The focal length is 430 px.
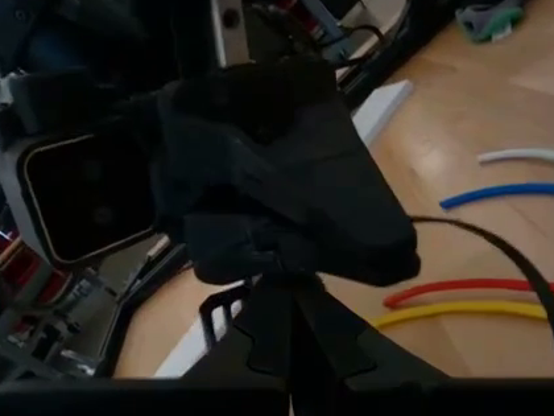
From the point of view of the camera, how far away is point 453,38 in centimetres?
42.2

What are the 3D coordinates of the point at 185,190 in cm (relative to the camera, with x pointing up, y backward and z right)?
(0.6, -14.0, -3.1)

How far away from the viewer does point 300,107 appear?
0.408 feet

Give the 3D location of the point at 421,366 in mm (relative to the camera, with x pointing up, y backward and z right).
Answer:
(-23, -62, 21)

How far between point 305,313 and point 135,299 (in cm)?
53.1

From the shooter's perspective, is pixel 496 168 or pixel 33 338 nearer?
pixel 496 168

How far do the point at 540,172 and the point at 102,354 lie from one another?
1.512ft

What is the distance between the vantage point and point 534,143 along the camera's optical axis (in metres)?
0.247

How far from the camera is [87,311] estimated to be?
3.727 metres

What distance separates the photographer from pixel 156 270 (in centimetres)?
55.5

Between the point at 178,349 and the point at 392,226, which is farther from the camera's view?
the point at 178,349

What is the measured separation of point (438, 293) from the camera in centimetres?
22.1

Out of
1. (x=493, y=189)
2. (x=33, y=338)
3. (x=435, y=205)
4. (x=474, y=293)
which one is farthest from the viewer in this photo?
(x=33, y=338)

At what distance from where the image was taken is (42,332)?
3.344 metres

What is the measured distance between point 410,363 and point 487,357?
0.464 ft

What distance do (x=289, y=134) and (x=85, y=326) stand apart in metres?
3.985

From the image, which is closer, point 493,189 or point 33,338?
point 493,189

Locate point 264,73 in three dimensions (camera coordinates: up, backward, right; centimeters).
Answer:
(3.9, -12.5, -0.4)

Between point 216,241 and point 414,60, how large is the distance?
1.278 feet

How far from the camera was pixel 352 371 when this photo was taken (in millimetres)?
61

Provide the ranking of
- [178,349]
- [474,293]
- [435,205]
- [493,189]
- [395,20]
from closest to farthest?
[474,293], [493,189], [435,205], [178,349], [395,20]

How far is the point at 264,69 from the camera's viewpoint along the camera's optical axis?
126 mm

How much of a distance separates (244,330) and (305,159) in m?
0.052
